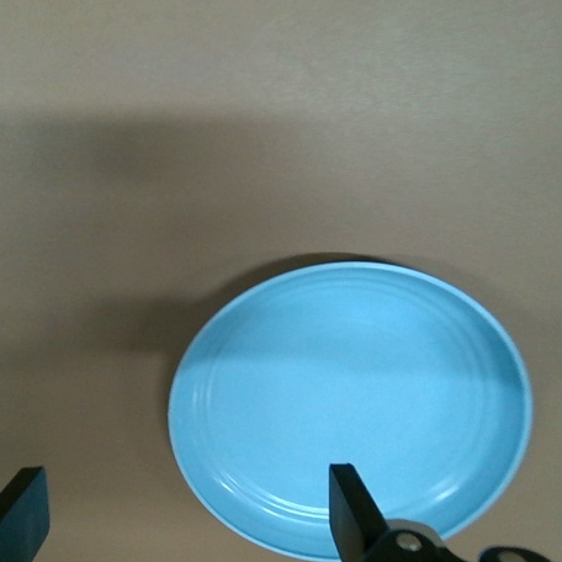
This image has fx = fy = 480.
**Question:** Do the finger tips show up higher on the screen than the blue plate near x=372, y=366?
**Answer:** no

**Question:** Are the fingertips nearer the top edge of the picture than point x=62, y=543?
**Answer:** yes

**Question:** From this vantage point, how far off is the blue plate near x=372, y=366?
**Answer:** roughly 26.9 cm

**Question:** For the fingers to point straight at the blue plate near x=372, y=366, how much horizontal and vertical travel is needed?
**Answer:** right 9.7 cm; up 0.8 cm

